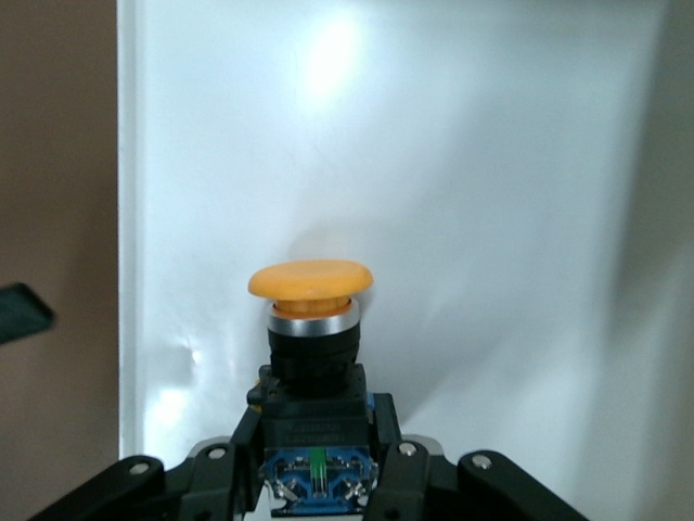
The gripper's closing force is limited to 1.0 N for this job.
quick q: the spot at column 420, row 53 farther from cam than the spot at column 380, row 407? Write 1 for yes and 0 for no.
1

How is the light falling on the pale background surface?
The light is uneven, with a bright glare near the top and soft shadows towards the right.

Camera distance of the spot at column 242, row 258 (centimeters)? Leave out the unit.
19.1

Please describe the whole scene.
A black gripper at the bottom of the view holds a push button with a yellow-orange mushroom-shaped cap and a silver collar. Behind it is a shiny, pale panel, with a brown surface on the left and part of a dark object at the left edge.

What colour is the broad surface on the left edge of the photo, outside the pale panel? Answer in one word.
Brown

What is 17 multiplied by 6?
102

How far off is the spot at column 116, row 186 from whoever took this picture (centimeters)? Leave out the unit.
20.8

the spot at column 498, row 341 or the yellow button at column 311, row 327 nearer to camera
yellow button at column 311, row 327

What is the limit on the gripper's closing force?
1.0 N

